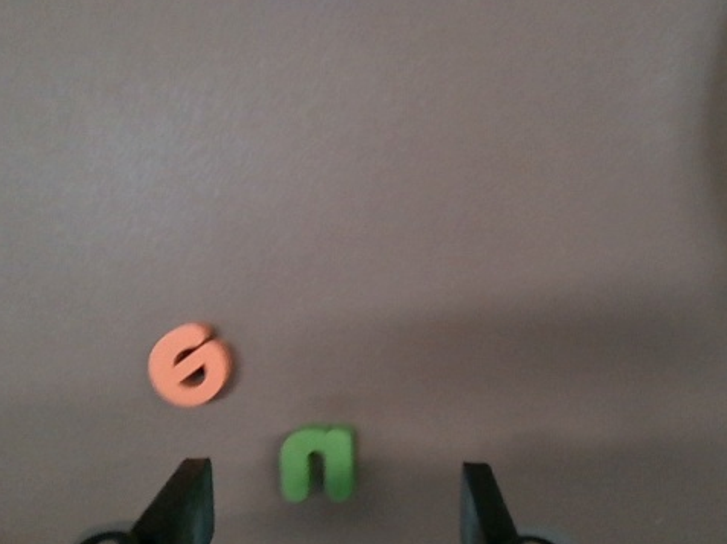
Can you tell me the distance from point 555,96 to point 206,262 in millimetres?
127

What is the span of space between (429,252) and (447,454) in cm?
6.9

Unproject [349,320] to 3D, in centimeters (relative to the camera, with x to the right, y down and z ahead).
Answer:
(-0.4, 1.6, 19.8)

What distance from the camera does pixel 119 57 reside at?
0.20m

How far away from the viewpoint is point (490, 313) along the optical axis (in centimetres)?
19.5

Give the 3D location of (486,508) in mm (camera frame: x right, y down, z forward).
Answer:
(27, 51, 127)

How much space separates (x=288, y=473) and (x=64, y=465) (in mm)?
80

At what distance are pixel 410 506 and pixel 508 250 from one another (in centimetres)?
9.3

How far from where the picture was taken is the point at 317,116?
19.5 centimetres

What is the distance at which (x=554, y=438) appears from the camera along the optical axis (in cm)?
19.6

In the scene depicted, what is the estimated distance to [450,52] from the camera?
0.19 metres

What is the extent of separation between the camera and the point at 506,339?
195mm

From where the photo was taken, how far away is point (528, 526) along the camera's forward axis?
7.79 inches

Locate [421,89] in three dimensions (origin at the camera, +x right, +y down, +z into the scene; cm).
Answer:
(1.9, -6.0, 19.2)

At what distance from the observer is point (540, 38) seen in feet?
0.62

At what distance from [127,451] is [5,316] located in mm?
63

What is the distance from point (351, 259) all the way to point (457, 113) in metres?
0.06

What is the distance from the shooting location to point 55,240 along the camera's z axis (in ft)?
0.66
